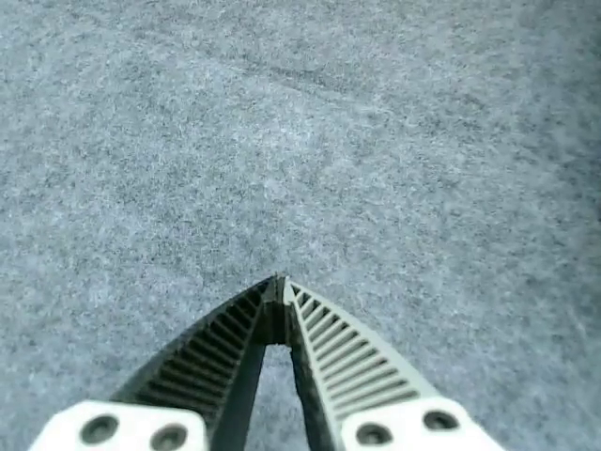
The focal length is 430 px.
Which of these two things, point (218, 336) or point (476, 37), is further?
point (476, 37)

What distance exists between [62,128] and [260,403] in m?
0.13

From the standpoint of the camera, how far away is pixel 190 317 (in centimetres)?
14.1

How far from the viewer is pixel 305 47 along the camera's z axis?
175 millimetres

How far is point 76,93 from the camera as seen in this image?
0.17 m

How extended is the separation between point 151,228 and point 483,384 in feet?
0.39

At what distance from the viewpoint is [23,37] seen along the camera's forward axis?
0.613 feet

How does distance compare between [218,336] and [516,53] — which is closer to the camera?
[218,336]

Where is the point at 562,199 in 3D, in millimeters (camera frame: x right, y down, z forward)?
(92, -7, 145)

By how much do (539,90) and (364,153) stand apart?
0.231 ft

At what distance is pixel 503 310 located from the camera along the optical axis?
0.14 m

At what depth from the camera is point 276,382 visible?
132 millimetres

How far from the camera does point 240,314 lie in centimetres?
10.7

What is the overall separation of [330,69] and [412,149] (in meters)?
0.05

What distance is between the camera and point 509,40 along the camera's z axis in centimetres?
16.9

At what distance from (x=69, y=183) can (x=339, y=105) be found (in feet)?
0.35

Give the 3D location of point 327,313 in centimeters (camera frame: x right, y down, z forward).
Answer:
(0.9, 2.5, 11.3)

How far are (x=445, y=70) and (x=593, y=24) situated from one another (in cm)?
6.4

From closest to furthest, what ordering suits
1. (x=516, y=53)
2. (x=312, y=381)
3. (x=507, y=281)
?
(x=312, y=381)
(x=507, y=281)
(x=516, y=53)

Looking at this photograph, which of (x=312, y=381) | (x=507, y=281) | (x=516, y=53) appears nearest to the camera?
(x=312, y=381)

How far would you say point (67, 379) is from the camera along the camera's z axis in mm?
137

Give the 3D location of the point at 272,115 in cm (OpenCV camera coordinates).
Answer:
(-0.8, -4.1, 16.5)

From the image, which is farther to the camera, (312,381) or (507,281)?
(507,281)
